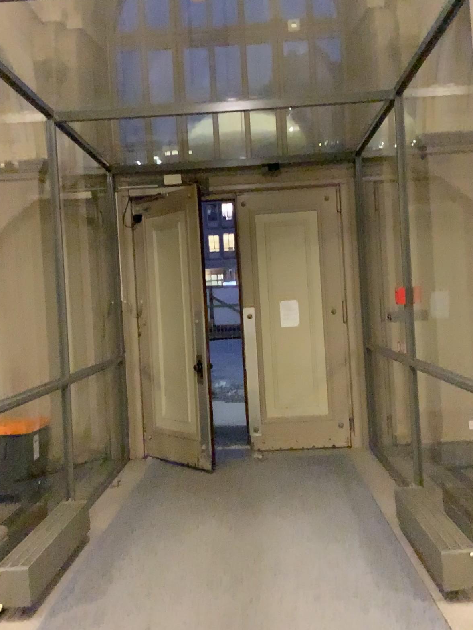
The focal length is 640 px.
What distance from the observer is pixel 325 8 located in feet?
11.6

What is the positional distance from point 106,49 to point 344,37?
1495 mm

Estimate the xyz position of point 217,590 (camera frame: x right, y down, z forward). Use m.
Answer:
(-0.10, 1.53, 3.60)

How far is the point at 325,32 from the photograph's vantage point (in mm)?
3856

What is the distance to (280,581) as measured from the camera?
366cm

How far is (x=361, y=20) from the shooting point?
3.71 metres

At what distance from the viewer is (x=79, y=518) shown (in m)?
4.29

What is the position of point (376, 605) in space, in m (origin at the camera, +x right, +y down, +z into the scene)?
(0.73, 1.51, 3.35)

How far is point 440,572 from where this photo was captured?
345cm

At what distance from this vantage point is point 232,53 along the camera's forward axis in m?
4.19

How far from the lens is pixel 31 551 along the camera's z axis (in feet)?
12.1

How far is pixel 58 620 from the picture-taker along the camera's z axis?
3.37 metres

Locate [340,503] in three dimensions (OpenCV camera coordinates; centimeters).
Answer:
(80, 145, 495)
